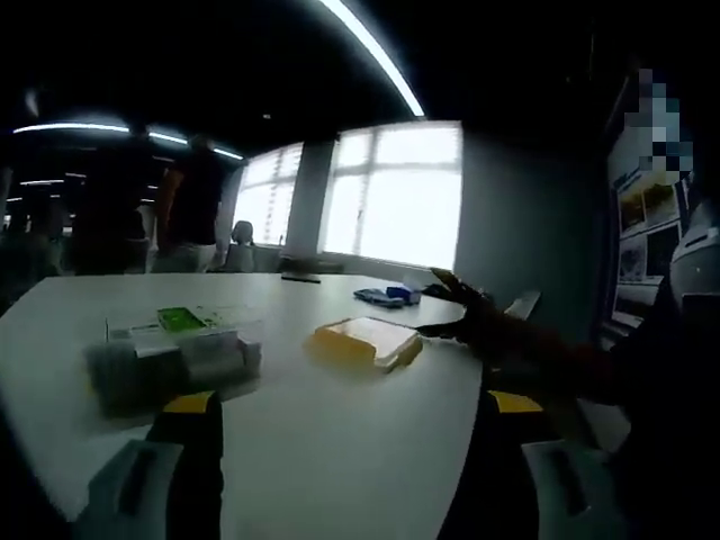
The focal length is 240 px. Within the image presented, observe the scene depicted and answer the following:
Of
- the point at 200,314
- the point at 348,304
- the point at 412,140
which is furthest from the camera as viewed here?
the point at 412,140

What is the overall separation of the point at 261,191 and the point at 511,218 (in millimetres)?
3933

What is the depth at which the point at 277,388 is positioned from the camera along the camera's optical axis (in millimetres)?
249

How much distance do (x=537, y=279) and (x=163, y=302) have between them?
257.6 cm

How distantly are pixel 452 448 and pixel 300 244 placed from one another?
3.35 metres

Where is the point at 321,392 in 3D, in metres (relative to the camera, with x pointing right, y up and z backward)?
(-0.042, -0.129, -0.261)

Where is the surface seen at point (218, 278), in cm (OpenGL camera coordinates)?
(-58.7, 2.2, -89.4)

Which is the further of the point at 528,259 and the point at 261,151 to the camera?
the point at 261,151

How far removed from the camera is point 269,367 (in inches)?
11.70

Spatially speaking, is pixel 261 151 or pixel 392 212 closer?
pixel 392 212

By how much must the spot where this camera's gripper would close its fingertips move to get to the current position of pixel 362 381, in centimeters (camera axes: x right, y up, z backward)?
(1.1, -8.3, -17.9)

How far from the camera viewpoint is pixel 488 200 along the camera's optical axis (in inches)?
79.88

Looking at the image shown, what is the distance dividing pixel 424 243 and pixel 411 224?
271 millimetres

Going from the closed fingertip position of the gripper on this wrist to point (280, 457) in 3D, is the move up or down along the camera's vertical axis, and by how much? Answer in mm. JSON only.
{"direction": "down", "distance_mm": 89}

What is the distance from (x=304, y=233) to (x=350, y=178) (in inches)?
39.87

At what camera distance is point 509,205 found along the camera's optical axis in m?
1.91

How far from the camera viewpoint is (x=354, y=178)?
2.91 m

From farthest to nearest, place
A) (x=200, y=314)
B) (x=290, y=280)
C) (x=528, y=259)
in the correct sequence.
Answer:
(x=528, y=259) > (x=290, y=280) > (x=200, y=314)

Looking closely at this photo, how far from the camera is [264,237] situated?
3778mm

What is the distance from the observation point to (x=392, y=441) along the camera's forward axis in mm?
187

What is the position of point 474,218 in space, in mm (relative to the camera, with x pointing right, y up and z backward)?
(1185, 654, -2129)

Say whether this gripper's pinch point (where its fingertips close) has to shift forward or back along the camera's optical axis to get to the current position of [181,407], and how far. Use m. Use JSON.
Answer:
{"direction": "back", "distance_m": 0.057}

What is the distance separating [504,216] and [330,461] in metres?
2.46

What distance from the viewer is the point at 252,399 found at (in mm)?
216

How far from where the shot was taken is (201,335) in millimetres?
206

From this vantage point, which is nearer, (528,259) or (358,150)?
(528,259)

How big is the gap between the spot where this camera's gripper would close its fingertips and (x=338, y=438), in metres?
0.11
